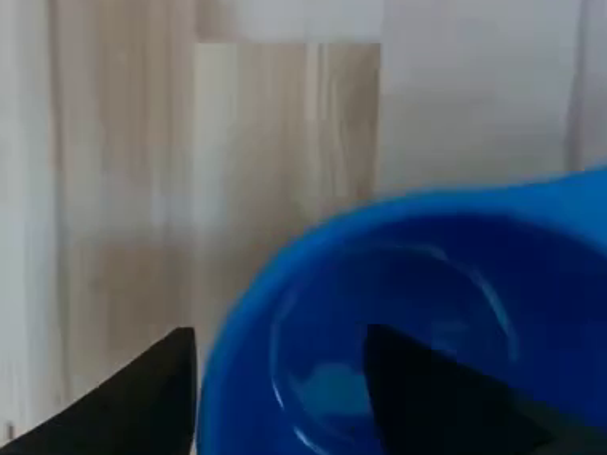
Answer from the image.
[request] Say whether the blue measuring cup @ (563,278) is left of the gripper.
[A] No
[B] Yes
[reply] A
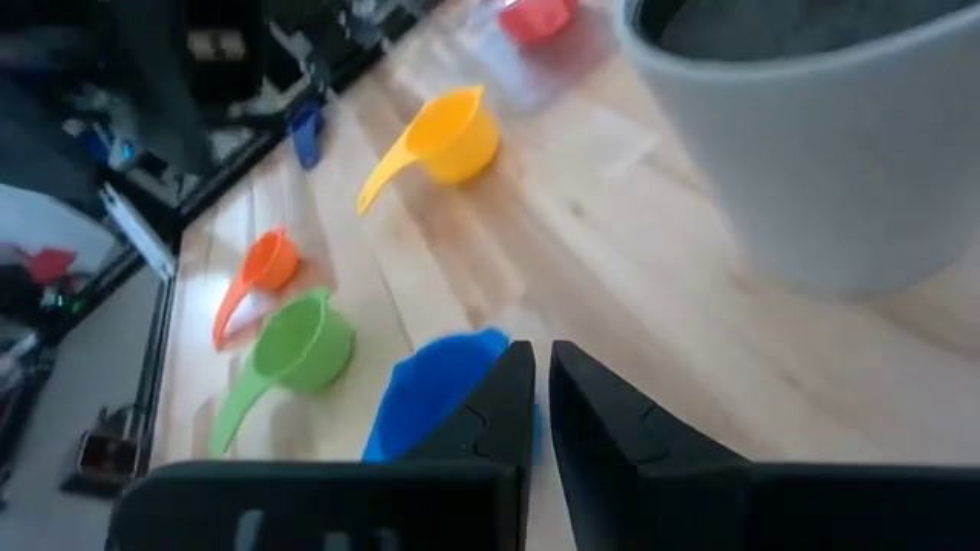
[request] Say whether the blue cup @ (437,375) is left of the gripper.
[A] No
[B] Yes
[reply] B
